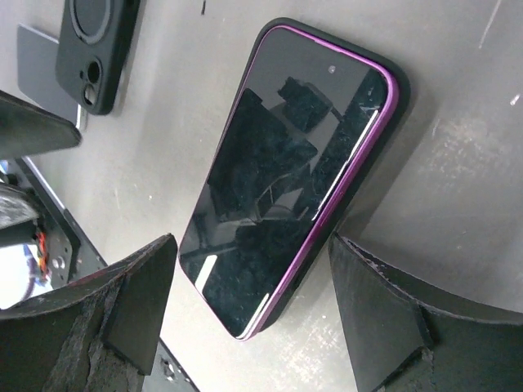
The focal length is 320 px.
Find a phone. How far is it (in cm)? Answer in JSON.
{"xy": [286, 163], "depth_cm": 14.0}
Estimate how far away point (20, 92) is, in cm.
38.7
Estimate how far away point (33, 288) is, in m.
0.414
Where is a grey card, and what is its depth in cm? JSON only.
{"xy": [37, 57], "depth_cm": 31.8}
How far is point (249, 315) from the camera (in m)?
0.161
